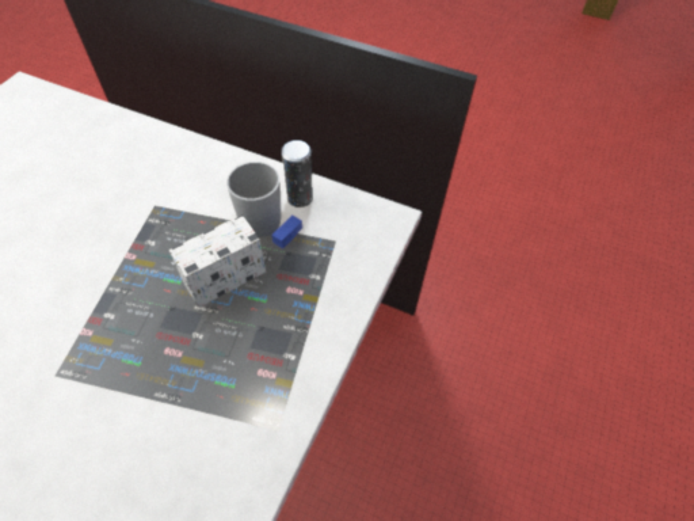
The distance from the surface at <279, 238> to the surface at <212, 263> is 16 centimeters.
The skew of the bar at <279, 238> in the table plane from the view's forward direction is 34 degrees.
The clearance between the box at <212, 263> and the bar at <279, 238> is 4 centimeters.
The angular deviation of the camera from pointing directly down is 35 degrees.
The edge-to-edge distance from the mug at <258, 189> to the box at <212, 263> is 2 centimeters.
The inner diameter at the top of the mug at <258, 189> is 9 centimeters.
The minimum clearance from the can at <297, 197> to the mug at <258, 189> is 2 centimeters.
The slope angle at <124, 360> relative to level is 0 degrees.
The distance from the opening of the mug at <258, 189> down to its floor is 11 centimeters.
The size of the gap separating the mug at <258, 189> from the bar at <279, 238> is 1 centimeter.
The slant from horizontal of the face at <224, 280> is 90 degrees.
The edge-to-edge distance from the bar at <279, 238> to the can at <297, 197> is 4 centimeters.
